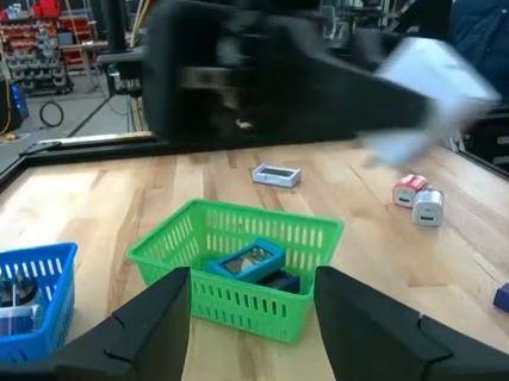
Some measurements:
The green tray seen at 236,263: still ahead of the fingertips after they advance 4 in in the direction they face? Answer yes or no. Yes.
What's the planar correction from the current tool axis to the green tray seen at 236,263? 0.1 in right; 3.9 in down.
